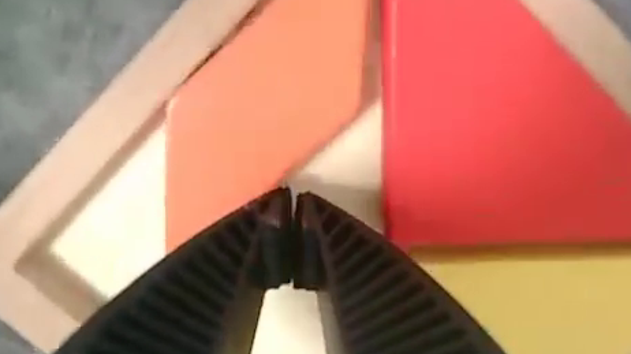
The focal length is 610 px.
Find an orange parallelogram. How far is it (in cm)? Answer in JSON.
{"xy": [268, 101], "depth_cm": 12.1}
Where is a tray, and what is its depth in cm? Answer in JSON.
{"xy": [178, 47], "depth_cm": 11.8}
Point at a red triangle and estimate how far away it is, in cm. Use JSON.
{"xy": [499, 110], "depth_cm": 11.6}
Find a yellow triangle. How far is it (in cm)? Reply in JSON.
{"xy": [567, 305], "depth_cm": 12.7}
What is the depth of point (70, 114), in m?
0.122
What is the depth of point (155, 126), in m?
0.122
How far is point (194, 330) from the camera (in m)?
0.089
